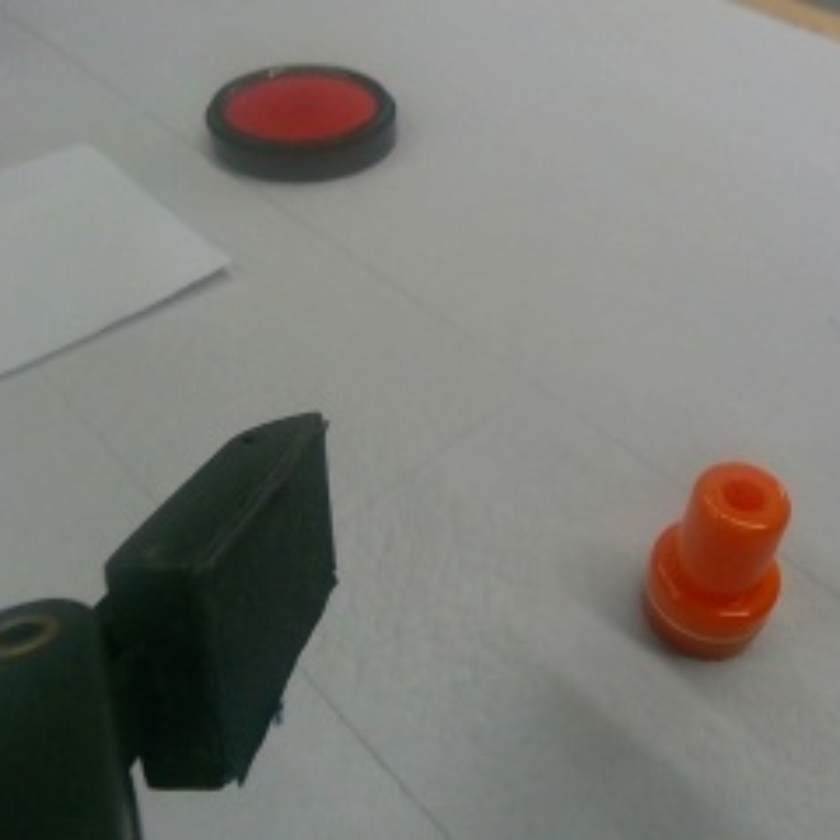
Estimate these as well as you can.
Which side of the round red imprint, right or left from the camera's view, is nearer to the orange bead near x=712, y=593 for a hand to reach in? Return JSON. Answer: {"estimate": "right"}
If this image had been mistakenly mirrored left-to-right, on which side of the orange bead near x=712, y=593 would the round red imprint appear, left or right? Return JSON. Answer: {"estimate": "right"}
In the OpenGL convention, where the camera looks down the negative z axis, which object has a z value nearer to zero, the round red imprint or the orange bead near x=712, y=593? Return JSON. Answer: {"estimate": "the orange bead"}
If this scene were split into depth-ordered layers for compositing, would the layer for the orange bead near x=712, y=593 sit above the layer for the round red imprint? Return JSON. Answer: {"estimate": "yes"}
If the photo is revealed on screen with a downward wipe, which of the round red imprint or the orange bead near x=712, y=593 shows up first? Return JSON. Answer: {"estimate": "the round red imprint"}
